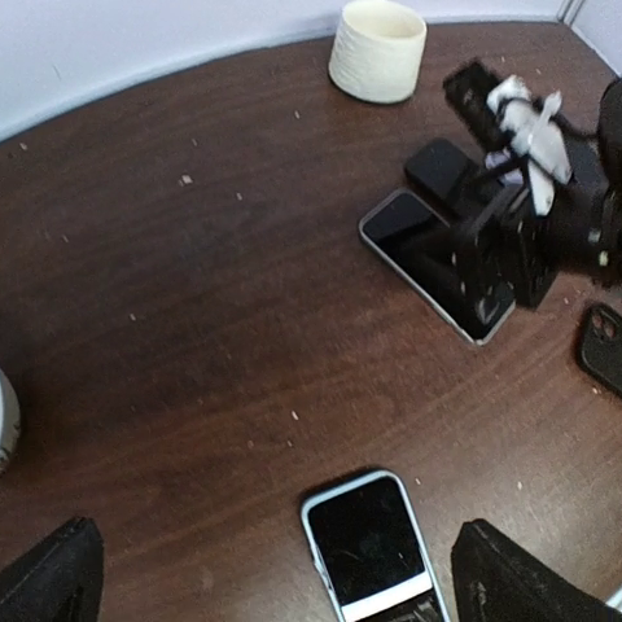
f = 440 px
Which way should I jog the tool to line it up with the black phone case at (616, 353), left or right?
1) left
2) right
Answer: 2
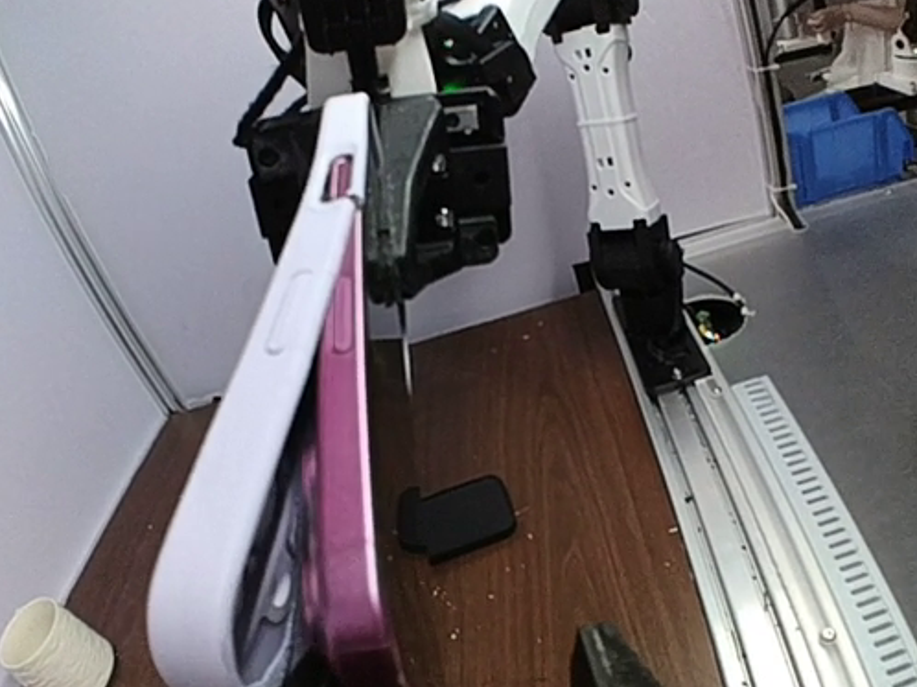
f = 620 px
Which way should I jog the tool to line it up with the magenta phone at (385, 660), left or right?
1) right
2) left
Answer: 2
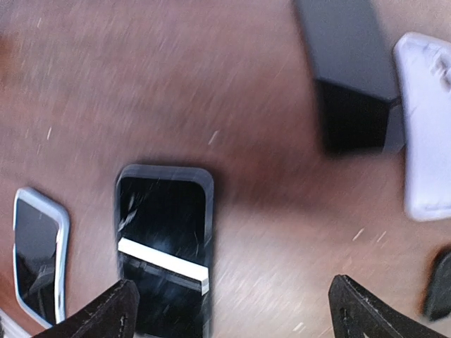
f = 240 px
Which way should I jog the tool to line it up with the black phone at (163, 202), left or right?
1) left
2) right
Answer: 1
